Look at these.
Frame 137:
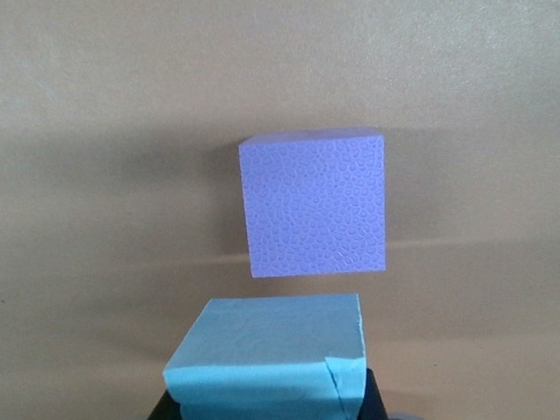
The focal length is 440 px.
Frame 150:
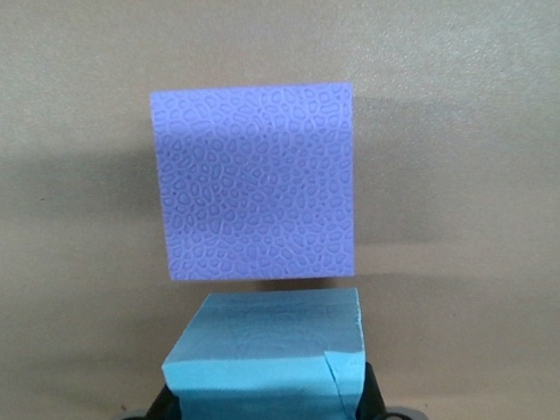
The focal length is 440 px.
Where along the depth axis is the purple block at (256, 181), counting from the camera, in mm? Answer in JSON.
{"value_mm": 132}
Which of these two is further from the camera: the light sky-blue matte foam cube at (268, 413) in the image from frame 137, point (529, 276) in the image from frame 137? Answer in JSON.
{"value": "point (529, 276) in the image from frame 137"}
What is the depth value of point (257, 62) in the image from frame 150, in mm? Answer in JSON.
{"value_mm": 184}
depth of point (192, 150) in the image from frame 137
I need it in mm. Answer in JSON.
{"value_mm": 246}
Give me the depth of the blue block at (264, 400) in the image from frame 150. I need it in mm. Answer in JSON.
{"value_mm": 129}
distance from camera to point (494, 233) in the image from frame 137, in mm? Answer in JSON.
{"value_mm": 244}
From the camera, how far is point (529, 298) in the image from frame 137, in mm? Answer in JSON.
{"value_mm": 252}
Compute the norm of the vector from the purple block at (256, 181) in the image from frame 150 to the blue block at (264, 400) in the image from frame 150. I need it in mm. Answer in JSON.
{"value_mm": 65}
